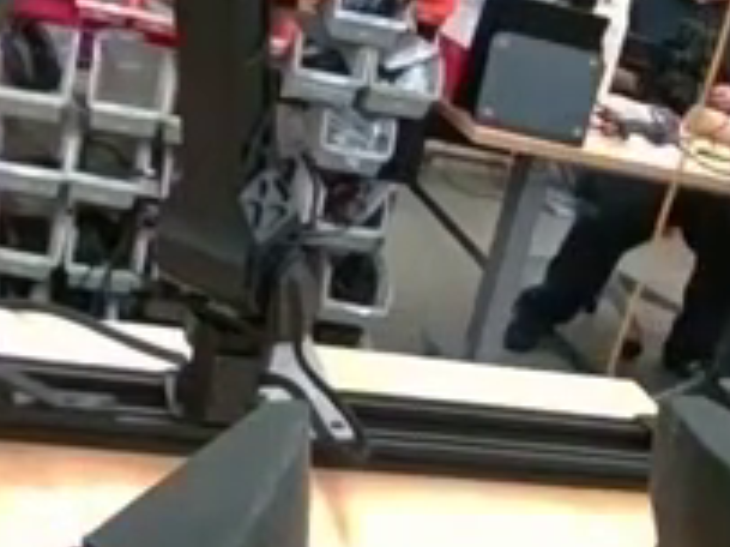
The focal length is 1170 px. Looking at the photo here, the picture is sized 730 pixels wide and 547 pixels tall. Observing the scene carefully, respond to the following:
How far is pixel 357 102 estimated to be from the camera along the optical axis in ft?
7.49

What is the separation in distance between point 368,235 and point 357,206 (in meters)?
0.07

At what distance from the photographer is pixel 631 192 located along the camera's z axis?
2.78m

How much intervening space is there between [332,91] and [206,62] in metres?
1.69

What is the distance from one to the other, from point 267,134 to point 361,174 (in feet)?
5.66

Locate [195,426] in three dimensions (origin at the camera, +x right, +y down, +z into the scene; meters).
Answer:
(-0.103, 0.092, 0.707)

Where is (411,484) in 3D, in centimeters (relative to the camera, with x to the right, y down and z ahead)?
(3.0, 13.3, 74.3)

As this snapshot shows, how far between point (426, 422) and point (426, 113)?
5.278ft

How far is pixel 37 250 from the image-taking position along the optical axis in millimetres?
2316

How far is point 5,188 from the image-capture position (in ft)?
7.35

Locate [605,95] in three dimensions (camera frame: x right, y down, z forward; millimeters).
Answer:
(545, -404, 2623)

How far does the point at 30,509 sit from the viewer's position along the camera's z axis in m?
0.62

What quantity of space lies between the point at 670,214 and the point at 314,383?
2195 mm

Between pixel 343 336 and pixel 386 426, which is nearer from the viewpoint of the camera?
pixel 386 426

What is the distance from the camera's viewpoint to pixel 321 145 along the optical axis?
2.32m

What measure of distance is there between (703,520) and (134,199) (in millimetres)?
2188

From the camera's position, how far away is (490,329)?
277.5cm

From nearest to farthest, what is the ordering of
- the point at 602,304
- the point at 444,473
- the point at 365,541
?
the point at 365,541 < the point at 444,473 < the point at 602,304

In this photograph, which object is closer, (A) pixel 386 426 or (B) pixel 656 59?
(A) pixel 386 426

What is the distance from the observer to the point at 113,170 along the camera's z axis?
2.24m

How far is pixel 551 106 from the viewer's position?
2359 mm

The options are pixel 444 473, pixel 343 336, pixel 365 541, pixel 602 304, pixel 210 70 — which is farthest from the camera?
pixel 602 304

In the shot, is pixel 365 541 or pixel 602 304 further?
pixel 602 304
